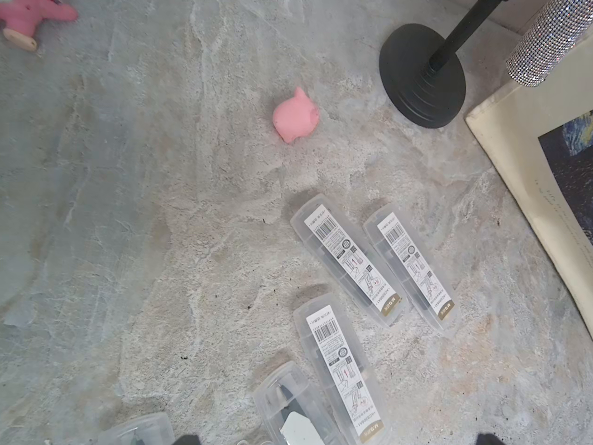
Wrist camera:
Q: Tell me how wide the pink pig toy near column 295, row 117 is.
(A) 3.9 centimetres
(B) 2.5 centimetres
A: A
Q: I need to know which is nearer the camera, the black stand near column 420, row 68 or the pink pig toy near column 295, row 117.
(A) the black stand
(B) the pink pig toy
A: B
